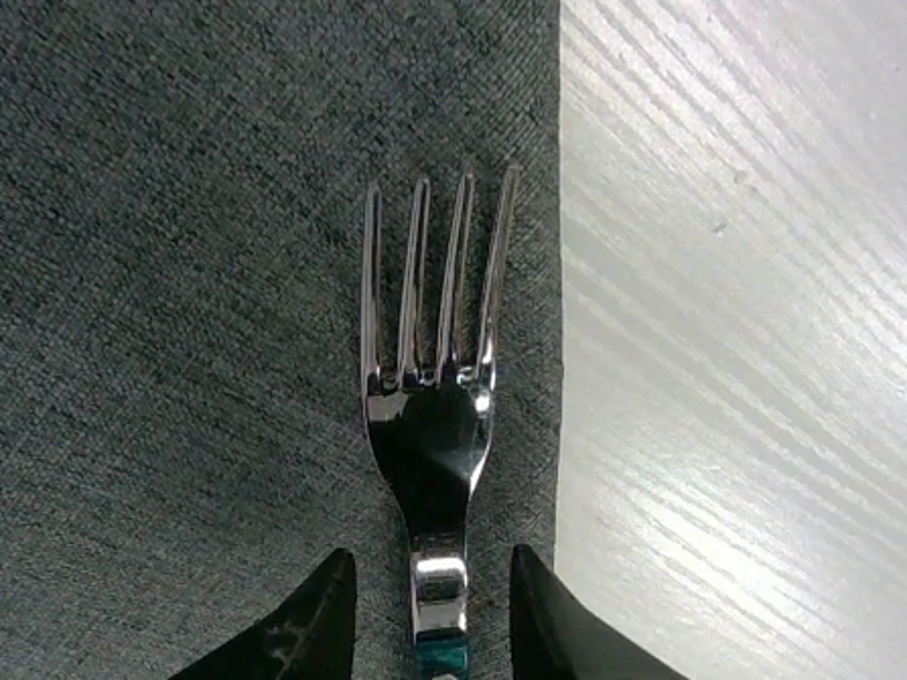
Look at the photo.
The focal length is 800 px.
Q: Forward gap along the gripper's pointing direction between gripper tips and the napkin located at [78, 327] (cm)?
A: Approximately 1.4 cm.
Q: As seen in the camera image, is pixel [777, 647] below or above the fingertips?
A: Below.
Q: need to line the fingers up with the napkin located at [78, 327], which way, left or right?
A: Left.
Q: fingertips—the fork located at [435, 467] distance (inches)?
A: roughly 0.6 in
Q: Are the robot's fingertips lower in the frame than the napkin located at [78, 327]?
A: Yes.
